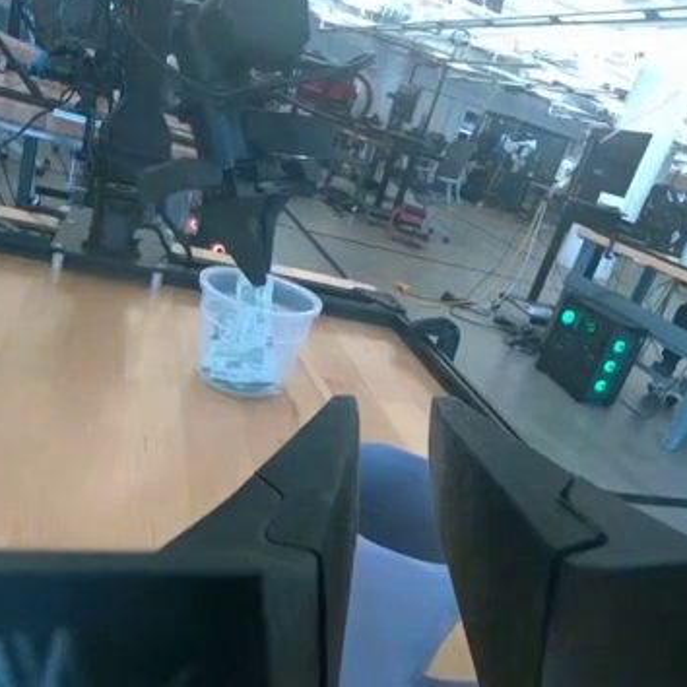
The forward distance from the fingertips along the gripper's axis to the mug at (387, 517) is 0.163 metres.
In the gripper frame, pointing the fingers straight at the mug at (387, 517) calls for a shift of 0.017 metres to the right and 0.139 metres down.
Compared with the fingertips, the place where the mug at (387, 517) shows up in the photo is lower.
